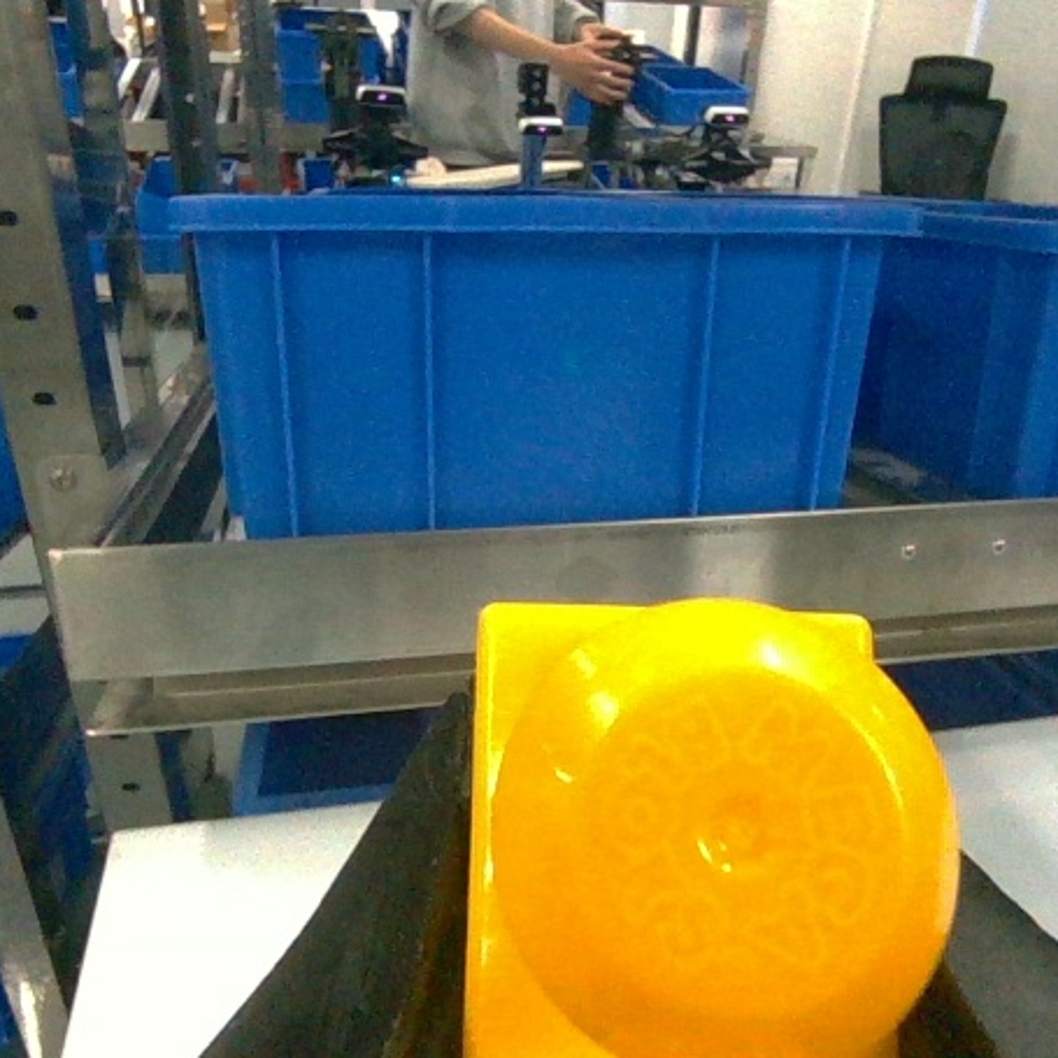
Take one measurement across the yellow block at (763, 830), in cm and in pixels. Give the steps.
Real size ≈ 3.4 cm
Edge pixels: (475, 830), (956, 830)
Apparent size = 956 - 475 = 481 px
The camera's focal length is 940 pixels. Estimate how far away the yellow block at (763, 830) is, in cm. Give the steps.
Distance from the camera = focal length · real size / apparent size = 940 · 3.4 / 481 = 6.6 cm
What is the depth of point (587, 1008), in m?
0.063
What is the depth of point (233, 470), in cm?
43.6
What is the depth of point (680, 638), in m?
0.067
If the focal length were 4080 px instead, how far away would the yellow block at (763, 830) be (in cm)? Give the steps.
Distance from the camera = focal length · real size / apparent size = 4080 · 3.4 / 481 = 28.8 cm
